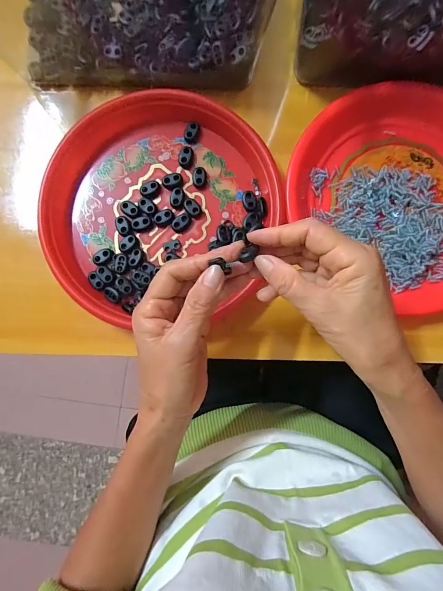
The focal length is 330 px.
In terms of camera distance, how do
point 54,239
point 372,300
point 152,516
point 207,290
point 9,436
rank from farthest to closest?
point 9,436 > point 54,239 > point 152,516 > point 207,290 > point 372,300

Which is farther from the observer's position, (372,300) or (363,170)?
(363,170)

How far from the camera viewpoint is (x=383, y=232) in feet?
1.13

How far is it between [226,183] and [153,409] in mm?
239

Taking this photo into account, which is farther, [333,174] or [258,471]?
[333,174]

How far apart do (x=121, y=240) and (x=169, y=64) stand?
0.632 feet

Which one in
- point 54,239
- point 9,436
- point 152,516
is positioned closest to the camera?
point 152,516

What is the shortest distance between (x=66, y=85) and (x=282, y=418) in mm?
443

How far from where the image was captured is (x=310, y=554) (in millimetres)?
213

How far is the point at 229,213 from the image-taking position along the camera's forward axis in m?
0.35

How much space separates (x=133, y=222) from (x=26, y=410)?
70.6cm

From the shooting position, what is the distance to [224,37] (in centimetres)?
32.5

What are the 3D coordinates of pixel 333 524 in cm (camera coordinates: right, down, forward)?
(8.4, 17.0, 24.9)

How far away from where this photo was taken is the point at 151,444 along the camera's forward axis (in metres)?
0.25

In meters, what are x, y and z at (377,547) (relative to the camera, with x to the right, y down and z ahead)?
(0.101, 0.164, 0.217)

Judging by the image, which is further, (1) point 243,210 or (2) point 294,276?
(1) point 243,210

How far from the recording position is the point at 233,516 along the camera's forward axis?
240 millimetres

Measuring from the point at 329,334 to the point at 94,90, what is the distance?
36.4 centimetres

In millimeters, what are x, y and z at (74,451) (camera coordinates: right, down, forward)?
(-371, 394, 844)

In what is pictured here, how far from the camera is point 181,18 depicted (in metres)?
0.36

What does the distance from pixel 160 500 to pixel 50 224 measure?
28.2 centimetres

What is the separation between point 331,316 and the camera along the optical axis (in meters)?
0.22

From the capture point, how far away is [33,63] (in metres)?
0.37
